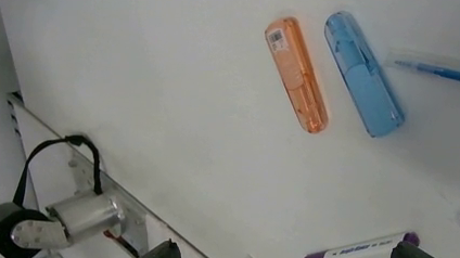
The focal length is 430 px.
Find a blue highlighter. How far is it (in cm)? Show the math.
Position in the image: (380, 112)
Endpoints: (333, 15), (390, 132)
Size in the image = sqrt((390 - 333)**2 + (132 - 15)**2) = 130 px
True size ~ 8.4 cm
Depth = focal length * true size / size in the image = 430 * 8.4 / 130 = 27.8 cm
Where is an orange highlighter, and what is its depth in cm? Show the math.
Position in the image: (283, 36)
Endpoints: (278, 19), (316, 132)
Size in the image = sqrt((316 - 278)**2 + (132 - 19)**2) = 119 px
True size ~ 8.5 cm
Depth = focal length * true size / size in the image = 430 * 8.5 / 119 = 30.7 cm
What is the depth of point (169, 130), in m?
0.467
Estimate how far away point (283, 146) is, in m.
0.361
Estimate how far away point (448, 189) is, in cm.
27.7
